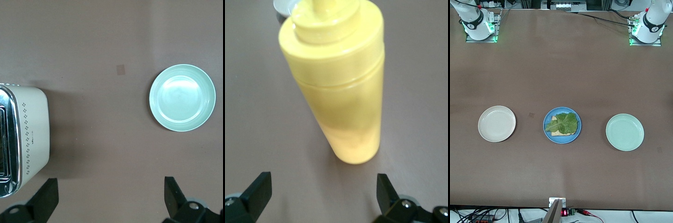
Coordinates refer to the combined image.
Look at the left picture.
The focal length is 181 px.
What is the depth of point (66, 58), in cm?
53.3
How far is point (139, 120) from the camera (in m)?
0.555
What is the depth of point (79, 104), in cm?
54.7
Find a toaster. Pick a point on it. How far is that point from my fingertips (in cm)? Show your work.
Where the fingertips would meet: pixel (112, 181), depth ≈ 16.4 cm
Toaster: pixel (29, 134), depth ≈ 41.2 cm
Ahead = object depth - fingertip depth = 41.2 - 16.4 = 24.8 cm
Right of the fingertips ≈ -20.7 cm
Down from the fingertips ≈ -1.3 cm
Distance = √(ahead² + right² + down²) = √(24.8² + (-20.7)² + (-1.3)²) = 32.3 cm
